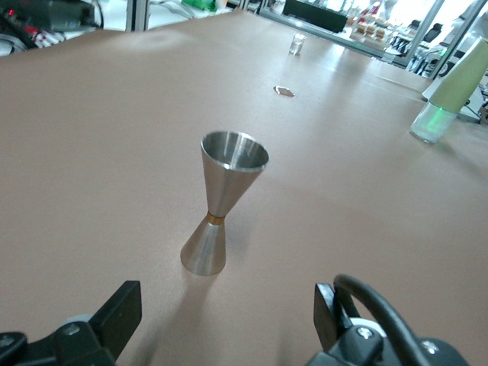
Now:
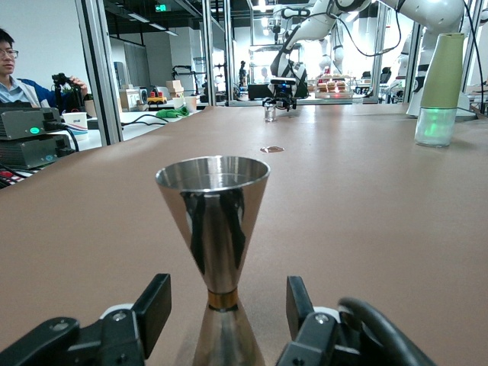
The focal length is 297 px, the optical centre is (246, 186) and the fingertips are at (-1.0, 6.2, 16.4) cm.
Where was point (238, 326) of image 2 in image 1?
[218, 236]
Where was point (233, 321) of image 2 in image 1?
[216, 233]
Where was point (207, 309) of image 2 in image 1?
[203, 221]
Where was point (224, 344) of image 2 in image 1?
[207, 244]
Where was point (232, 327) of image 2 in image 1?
[214, 236]
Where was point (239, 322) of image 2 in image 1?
[220, 234]
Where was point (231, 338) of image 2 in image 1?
[212, 242]
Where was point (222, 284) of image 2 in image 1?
[218, 211]
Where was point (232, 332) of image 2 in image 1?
[214, 239]
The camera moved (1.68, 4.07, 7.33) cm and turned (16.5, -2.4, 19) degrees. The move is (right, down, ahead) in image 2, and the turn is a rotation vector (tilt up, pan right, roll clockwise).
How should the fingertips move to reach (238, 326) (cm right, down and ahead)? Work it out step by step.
Match in image 1: (218, 236)
Lens distortion: small
Without the rotation = (218, 236) rotated by (-16.5, 2.4, -19) degrees = (263, 335)
Disparity in x = 263 - 238 = 25 px
Pixels from centre = 263 - 246 = 17 px
Depth = (focal length * move right - pixels from centre * move ahead) / disparity = (297 * 1.68 - 17 * 7.33) / 25 = (498.96 - 124.61) / 25 = 374.35 / 25 = 15.0 cm
Right of the camera = (x - centre x) * depth / focal length = (238 - 246) * 15.0 / 297 = -0.4 cm
Down from the camera = (y - centre y) * depth / focal length = (326 - 186) * 15.0 / 297 = 7.1 cm
Offset = (right, down, depth) - fingertips = (-0.4, 7.1, 15.0) - (-1.0, 6.2, 16.4) = (0.6, 0.9, -1.4) cm
If I closed now, would that point be between the fingertips? yes
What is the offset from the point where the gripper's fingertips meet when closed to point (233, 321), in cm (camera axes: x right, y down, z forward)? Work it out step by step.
Match in image 1: (216, 233)
Lens distortion: small
Without the rotation = (216, 233) rotated by (-16.5, 2.4, -19) degrees = (260, 332)
Disparity in x = 260 - 233 = 27 px
Pixels from centre = 260 - 246 = 14 px
Depth = (focal length * move right - pixels from centre * move ahead) / disparity = (297 * 1.68 - 14 * 7.33) / 27 = (498.96 - 102.62) / 27 = 396.34 / 27 = 14.7 cm
Right of the camera = (x - centre x) * depth / focal length = (233 - 246) * 14.7 / 297 = -0.6 cm
Down from the camera = (y - centre y) * depth / focal length = (321 - 186) * 14.7 / 297 = 6.7 cm
Offset = (right, down, depth) - fingertips = (-0.6, 6.7, 14.7) - (-1.0, 6.2, 16.4) = (0.4, 0.5, -1.7) cm
If I closed now, would that point be between the fingertips? yes
